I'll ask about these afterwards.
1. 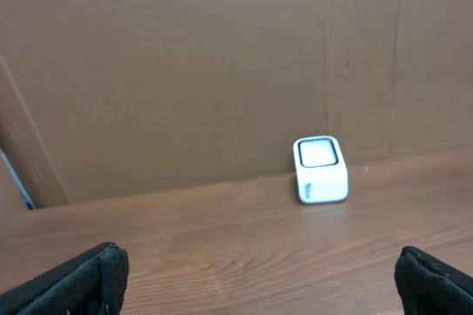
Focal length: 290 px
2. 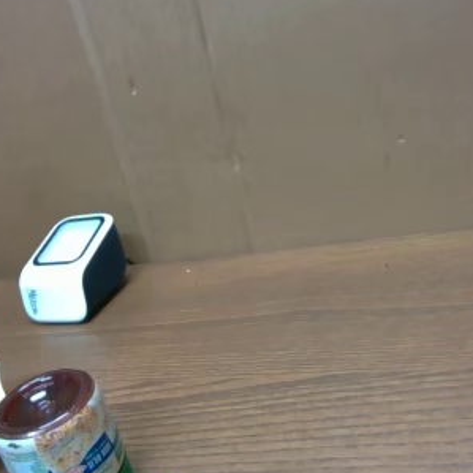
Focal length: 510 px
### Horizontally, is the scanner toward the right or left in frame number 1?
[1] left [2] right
[2]

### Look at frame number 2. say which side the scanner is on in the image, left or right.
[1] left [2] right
[1]

